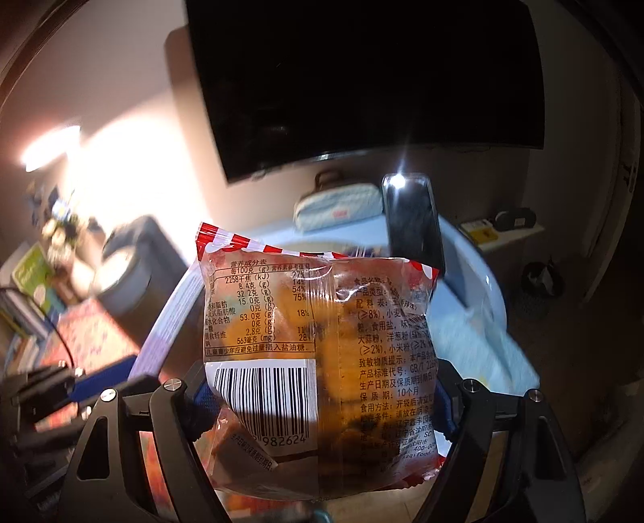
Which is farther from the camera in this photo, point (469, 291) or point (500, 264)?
point (500, 264)

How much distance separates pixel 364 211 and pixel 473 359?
1.319 ft

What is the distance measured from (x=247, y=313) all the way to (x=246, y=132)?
0.417 meters

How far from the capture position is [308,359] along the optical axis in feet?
0.243

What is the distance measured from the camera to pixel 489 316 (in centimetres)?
22.4

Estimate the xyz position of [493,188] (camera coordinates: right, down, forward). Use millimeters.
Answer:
(594, -275, 659)

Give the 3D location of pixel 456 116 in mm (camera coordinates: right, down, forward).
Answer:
(314, -349, 421)

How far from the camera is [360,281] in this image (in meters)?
0.084

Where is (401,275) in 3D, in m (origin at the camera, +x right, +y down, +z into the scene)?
(0.029, 0.002, 0.085)

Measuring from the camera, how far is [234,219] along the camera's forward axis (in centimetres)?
59.0

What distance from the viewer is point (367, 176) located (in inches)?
22.72

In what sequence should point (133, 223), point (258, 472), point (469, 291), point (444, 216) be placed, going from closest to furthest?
point (258, 472) → point (133, 223) → point (469, 291) → point (444, 216)

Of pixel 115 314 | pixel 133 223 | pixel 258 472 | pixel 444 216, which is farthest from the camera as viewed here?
pixel 444 216

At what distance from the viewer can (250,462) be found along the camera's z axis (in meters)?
0.061

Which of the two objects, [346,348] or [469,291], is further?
[469,291]

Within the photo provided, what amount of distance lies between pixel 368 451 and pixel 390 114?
521mm

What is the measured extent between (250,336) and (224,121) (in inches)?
16.91

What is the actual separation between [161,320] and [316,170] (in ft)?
1.705

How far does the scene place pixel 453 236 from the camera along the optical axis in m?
0.324

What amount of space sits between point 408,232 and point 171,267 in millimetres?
308

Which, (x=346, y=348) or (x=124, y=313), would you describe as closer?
(x=346, y=348)

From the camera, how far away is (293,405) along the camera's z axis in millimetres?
68

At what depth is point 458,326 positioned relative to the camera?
0.235m
